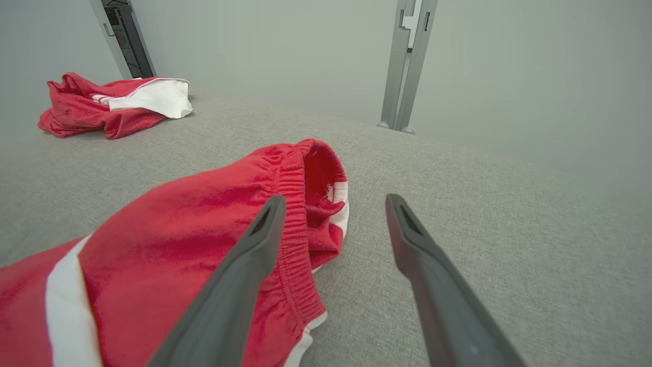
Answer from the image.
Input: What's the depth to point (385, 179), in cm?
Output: 27.2 centimeters
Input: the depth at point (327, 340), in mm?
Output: 153 millimeters
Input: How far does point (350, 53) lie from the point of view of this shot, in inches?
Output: 24.8 inches
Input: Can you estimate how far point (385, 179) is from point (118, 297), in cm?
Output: 23.3 centimeters
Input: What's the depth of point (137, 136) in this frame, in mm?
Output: 345 millimeters
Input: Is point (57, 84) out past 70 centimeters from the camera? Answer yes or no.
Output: no
